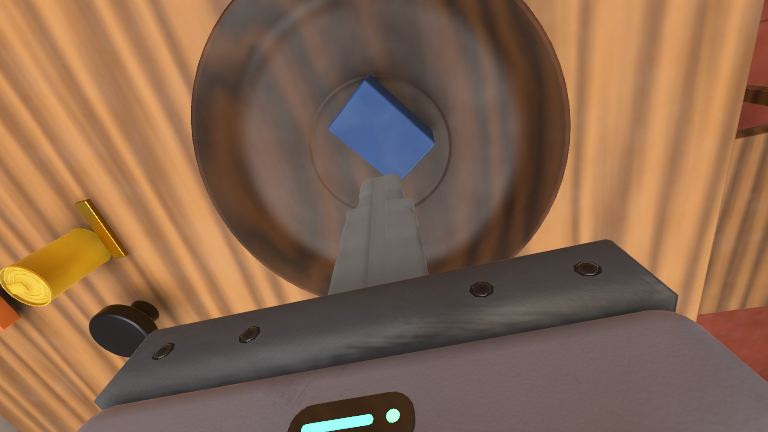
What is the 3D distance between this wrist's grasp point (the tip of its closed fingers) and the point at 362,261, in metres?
0.083

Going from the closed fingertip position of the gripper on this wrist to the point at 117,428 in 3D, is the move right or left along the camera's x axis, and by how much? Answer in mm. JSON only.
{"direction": "left", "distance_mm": 47}

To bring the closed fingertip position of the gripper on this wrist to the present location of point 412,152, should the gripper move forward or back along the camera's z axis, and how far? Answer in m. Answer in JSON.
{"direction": "forward", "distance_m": 0.136}

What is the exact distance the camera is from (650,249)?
419 mm

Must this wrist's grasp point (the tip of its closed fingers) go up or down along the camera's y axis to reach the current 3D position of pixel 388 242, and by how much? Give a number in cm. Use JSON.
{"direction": "down", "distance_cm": 2.0}

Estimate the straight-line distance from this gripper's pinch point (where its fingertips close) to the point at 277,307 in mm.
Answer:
114

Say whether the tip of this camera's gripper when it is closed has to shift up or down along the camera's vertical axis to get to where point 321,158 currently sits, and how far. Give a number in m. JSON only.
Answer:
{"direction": "up", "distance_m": 0.055}

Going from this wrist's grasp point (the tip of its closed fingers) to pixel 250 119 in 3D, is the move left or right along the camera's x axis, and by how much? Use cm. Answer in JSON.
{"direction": "left", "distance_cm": 14.2}

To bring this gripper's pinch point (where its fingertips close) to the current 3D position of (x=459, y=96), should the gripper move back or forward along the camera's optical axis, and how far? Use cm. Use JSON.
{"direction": "forward", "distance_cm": 15.2}

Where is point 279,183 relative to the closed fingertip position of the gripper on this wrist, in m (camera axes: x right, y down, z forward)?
(-0.123, -0.027, 0.205)

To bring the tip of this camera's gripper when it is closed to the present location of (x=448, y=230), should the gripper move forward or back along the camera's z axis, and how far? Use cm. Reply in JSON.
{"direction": "forward", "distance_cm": 21.8}

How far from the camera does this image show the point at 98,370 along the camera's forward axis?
0.609 meters

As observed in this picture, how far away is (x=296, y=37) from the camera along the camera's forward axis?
1.036 ft

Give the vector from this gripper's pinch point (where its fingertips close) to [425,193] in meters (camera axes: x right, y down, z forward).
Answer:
(0.049, -0.016, 0.212)

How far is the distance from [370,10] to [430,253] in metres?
0.269

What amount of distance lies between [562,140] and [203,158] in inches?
13.63

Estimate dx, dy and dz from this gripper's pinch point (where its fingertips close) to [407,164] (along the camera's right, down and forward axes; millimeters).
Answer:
(23, -40, 142)

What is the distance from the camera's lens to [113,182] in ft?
1.400

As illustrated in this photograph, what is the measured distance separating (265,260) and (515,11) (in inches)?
13.63

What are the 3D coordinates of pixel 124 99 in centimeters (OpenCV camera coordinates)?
(-29.3, -13.2, 37.6)
